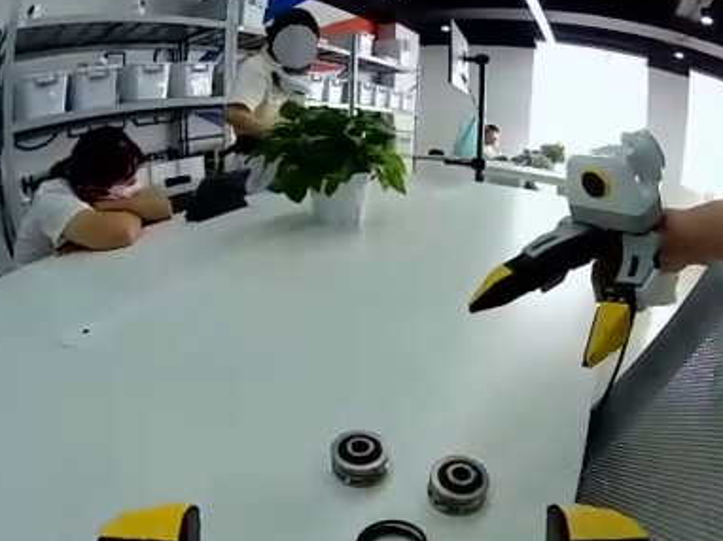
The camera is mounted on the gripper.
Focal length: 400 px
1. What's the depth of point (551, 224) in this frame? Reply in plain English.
Point (551, 224) lies at roughly 1.055 meters from the camera.
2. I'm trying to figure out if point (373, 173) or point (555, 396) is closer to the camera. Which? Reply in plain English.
Between point (373, 173) and point (555, 396), the lens is nearest to point (555, 396).
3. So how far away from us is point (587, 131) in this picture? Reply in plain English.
Measured from the camera, point (587, 131) is 4.390 meters away.
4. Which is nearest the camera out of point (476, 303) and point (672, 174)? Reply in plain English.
Between point (476, 303) and point (672, 174), the one that comes first in depth is point (476, 303).
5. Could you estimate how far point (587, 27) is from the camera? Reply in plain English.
Measured from the camera, point (587, 27) is 3.750 meters away.
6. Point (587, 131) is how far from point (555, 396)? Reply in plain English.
The vector from point (555, 396) to point (587, 131) has a length of 5.249 meters.
